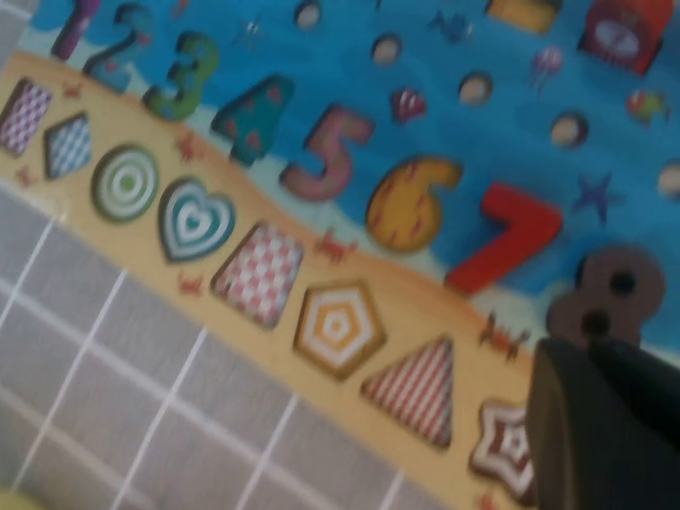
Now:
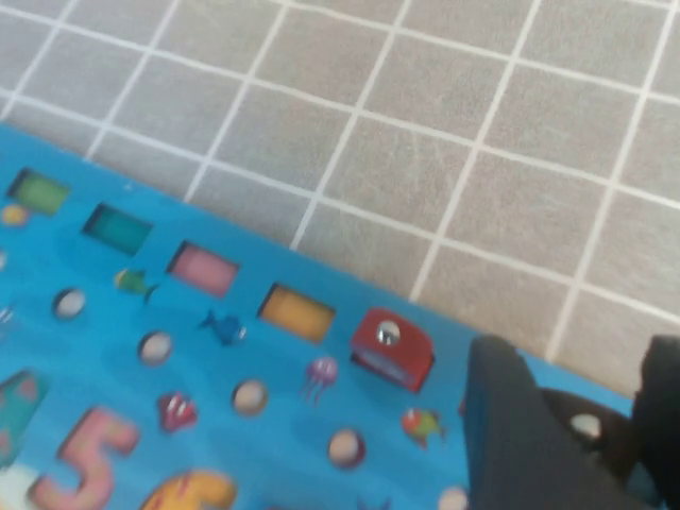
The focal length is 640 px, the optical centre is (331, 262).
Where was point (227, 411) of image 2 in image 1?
[454, 102]
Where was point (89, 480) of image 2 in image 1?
[331, 167]
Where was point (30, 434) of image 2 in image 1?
[281, 127]
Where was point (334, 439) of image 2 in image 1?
[556, 123]
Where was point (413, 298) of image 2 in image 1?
out of view
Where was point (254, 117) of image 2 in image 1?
out of view
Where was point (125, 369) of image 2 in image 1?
[360, 70]
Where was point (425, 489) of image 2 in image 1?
[647, 162]
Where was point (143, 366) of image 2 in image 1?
[376, 65]
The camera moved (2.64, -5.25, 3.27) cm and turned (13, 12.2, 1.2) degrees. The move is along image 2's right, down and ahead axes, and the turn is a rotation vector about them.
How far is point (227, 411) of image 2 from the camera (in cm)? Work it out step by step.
In image 1: (454, 102)
Lens distortion: small
With the camera's turn undone = (454, 102) rotated by (-13, -12.2, -1.2) degrees = (312, 251)
Disparity in y = 251 - 411 = -160 px
Pixels from centre = 251 - 262 = -11 px
Depth = (focal length * move down - pixels from centre * move ahead) / disparity = (640 * (-5.25) - (-11) * 3.27) / (-160) = (-3360 - (-35.97)) / (-160) = -3324.03 / (-160) = 20.8 cm
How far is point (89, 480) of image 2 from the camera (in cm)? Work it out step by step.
In image 1: (331, 167)
Lens distortion: small
With the camera's turn undone = (331, 167) rotated by (-13, -12.2, -1.2) degrees = (192, 315)
Disparity in y = 315 - 480 = -165 px
Pixels from centre = 315 - 262 = 53 px
Depth = (focal length * move down - pixels from centre * move ahead) / disparity = (640 * (-5.25) - 53 * 3.27) / (-165) = (-3360 - 173.31) / (-165) = -3533.31 / (-165) = 21.4 cm
